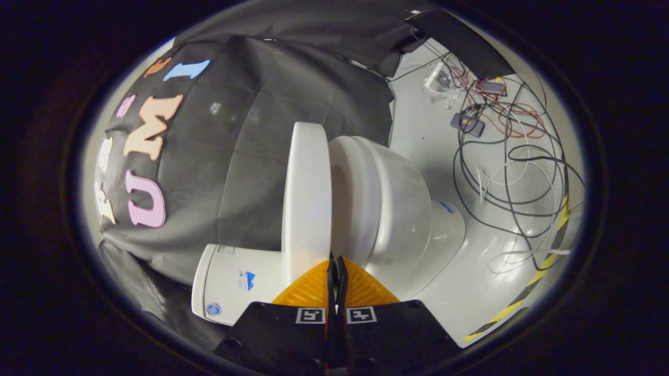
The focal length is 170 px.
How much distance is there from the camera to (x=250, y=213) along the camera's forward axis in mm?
658

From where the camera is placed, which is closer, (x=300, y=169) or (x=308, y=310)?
(x=308, y=310)

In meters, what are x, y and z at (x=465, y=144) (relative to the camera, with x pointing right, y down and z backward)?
(0.419, -0.192, -0.430)

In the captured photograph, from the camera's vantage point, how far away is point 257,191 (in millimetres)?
655

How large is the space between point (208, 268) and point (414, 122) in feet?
3.270

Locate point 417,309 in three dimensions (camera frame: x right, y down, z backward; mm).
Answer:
(39, 66, -60)

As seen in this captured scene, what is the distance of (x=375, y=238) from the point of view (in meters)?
0.173

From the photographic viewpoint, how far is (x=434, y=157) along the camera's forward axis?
55.1cm

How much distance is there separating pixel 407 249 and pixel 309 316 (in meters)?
0.162

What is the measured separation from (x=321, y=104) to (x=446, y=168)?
0.601 m

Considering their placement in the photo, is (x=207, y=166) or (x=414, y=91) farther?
(x=414, y=91)

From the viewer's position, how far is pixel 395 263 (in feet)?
0.607

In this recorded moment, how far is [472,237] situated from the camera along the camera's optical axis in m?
0.371

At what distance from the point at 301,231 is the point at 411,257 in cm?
15.2

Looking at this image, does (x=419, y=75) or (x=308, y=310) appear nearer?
(x=308, y=310)

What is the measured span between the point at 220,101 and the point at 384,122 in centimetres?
80.3

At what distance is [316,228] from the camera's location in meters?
0.133

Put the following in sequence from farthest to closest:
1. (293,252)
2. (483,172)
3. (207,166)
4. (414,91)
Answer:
(414,91) → (207,166) → (483,172) → (293,252)

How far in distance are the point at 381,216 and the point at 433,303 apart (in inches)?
20.76

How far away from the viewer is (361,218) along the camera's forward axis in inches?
6.81

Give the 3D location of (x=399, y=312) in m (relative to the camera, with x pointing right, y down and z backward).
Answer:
(0.029, 0.066, -0.060)

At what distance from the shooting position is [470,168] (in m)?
0.414

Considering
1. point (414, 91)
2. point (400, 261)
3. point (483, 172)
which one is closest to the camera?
point (400, 261)
